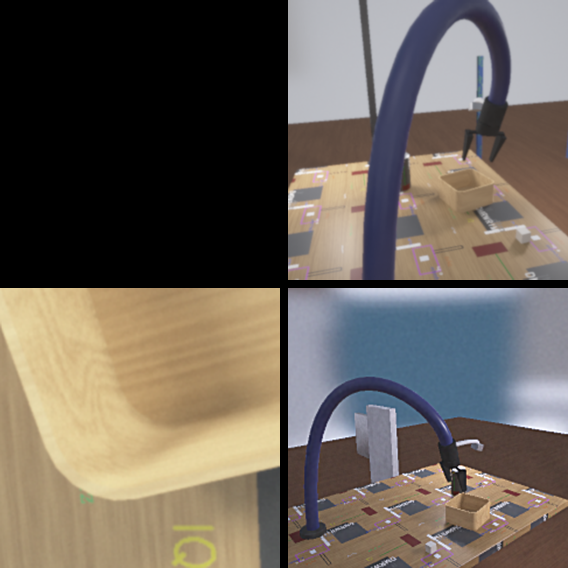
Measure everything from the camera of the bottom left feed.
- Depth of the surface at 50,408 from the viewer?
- About 23.6 cm
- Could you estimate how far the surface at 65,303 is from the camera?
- About 26.4 cm
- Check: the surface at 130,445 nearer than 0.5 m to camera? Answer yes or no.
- Yes
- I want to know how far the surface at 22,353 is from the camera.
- About 22.9 cm
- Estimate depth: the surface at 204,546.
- About 30.6 cm
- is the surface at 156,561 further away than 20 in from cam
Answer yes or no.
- No
